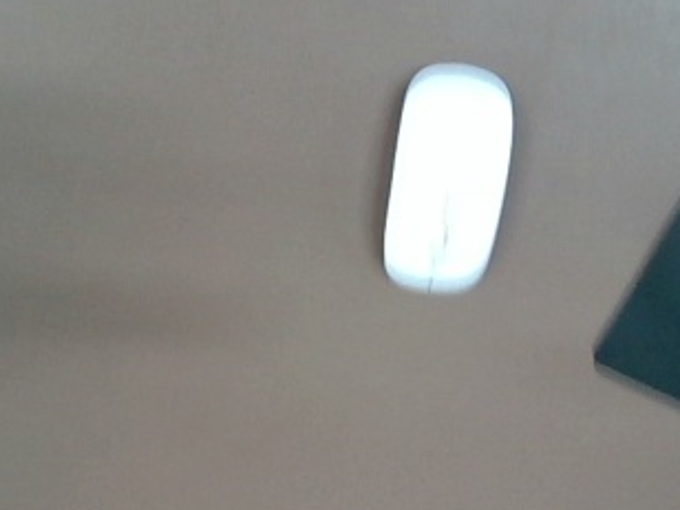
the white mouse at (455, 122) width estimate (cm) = 5.7
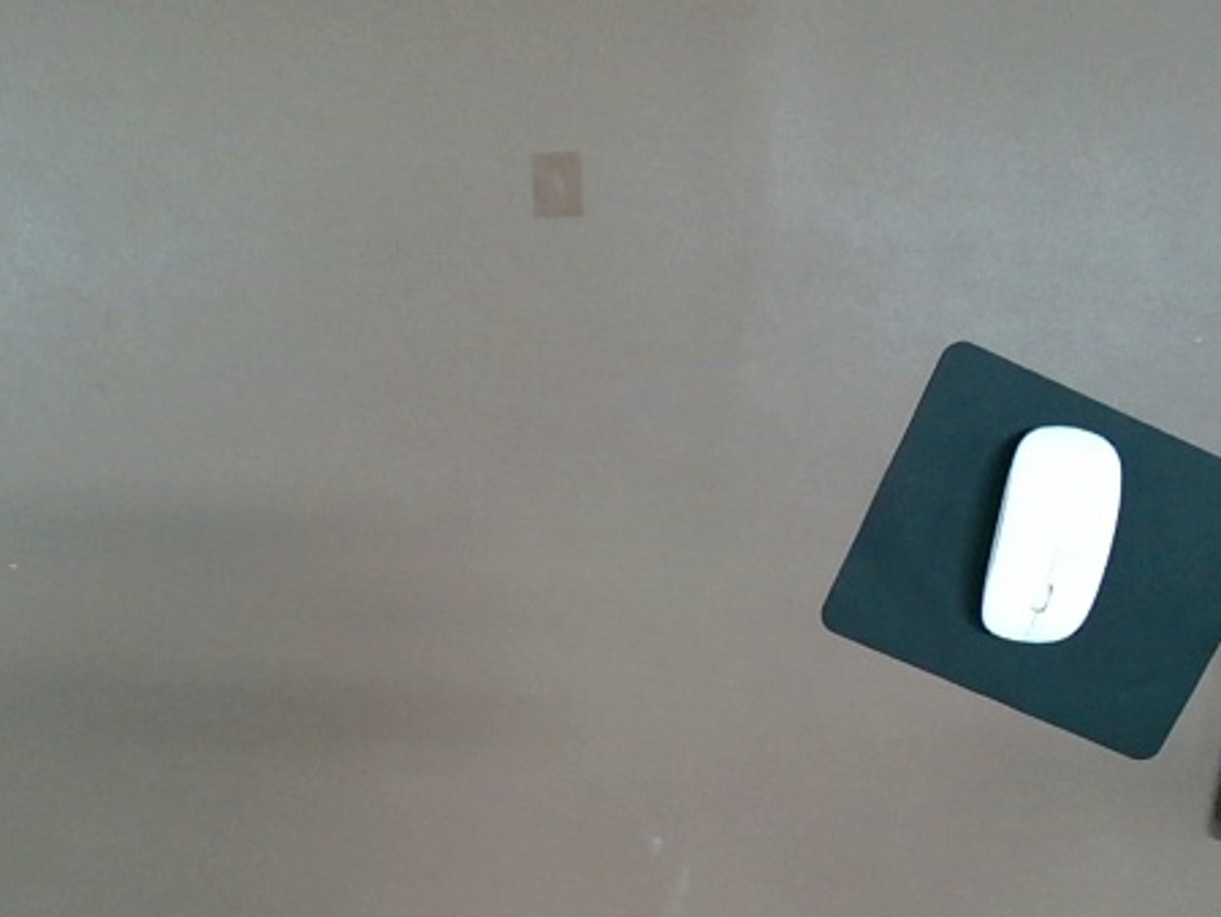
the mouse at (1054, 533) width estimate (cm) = 6.1
